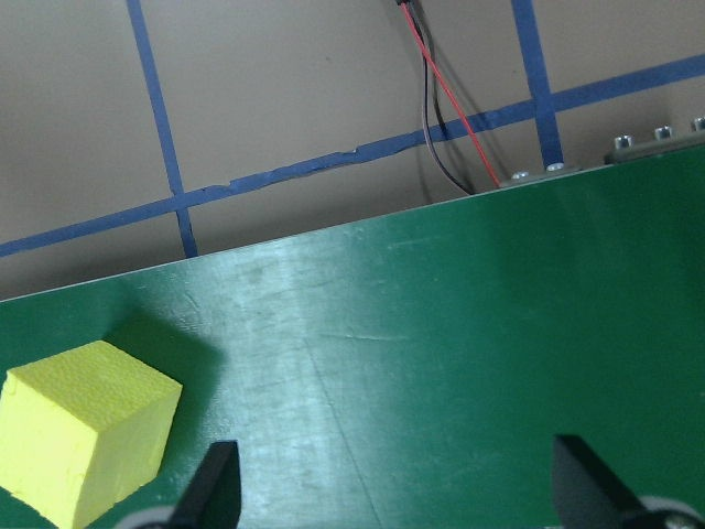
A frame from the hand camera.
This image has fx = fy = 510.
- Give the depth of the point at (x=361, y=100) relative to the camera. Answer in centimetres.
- around 30.1cm
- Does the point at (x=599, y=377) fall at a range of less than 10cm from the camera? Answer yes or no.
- no
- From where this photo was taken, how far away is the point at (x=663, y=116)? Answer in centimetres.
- around 25.4cm
